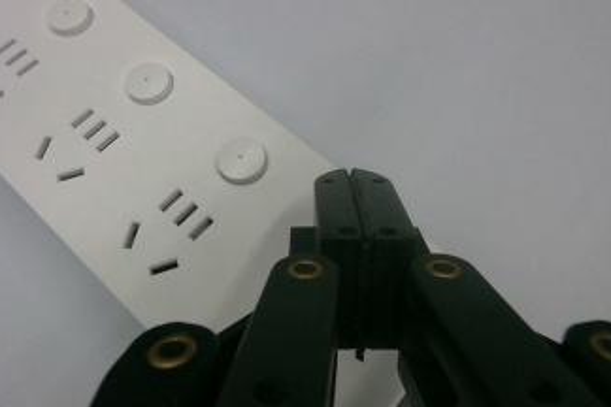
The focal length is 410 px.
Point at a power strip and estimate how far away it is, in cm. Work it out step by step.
Position in the image: (161, 174)
Endpoints: (40, 215), (173, 44)
Size in the image = sqrt((173 - 40)^2 + (215 - 44)^2) = 217 px
True size ≈ 6.8 cm
Depth = focal length * true size / size in the image = 410 * 6.8 / 217 = 12.8 cm
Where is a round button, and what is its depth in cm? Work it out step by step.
Position in the image: (242, 159)
Endpoints: (215, 161), (266, 161)
Size in the image = 266 - 215 = 51 px
True size ≈ 1.5 cm
Depth = focal length * true size / size in the image = 410 * 1.5 / 51 = 12.1 cm
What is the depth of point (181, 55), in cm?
13.4
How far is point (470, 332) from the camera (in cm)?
6.1
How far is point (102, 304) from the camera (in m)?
0.138
